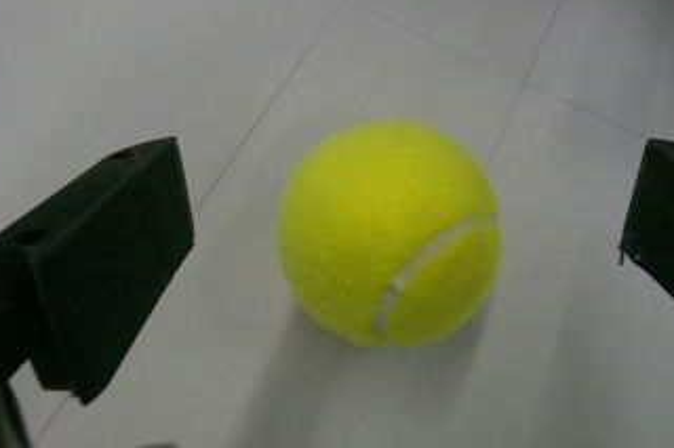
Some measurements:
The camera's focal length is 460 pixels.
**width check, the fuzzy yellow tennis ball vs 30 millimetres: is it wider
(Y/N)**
Y.

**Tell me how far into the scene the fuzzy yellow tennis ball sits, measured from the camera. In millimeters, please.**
109 millimetres.

